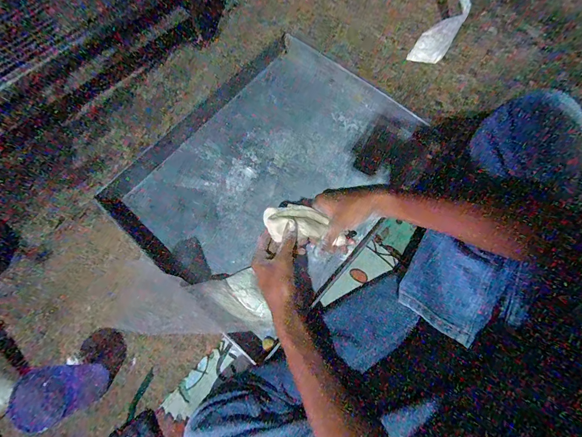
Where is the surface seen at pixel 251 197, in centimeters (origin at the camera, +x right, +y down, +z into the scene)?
(-7.4, -4.0, 57.8)

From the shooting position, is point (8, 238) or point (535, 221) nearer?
point (535, 221)

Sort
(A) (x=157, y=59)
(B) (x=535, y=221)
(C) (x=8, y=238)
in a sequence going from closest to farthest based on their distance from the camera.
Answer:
(B) (x=535, y=221) < (C) (x=8, y=238) < (A) (x=157, y=59)

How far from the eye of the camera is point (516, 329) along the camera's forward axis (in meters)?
0.383

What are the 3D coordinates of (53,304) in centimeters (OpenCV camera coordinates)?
(-40.5, 14.6, 52.5)

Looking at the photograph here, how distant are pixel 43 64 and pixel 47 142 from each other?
146 mm

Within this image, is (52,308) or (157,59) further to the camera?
(157,59)

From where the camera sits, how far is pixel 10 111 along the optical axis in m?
0.569

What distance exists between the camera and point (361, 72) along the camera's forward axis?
67.8 cm

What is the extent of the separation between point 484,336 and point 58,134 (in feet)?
2.646

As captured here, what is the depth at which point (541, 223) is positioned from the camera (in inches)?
15.58

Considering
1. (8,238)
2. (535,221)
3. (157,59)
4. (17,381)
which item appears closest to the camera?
(535,221)

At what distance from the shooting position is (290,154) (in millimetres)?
606

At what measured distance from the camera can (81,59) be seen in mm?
616

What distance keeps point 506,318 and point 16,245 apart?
0.775 m

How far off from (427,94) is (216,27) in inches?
18.72

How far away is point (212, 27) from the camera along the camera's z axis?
669 mm

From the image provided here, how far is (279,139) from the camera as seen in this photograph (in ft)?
2.019

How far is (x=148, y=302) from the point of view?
19.74 inches

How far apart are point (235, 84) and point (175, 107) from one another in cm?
13.3

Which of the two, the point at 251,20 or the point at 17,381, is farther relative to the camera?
the point at 251,20

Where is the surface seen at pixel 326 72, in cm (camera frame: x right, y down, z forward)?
(7.2, -29.2, 61.9)

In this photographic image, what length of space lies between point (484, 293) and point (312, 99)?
45.8cm
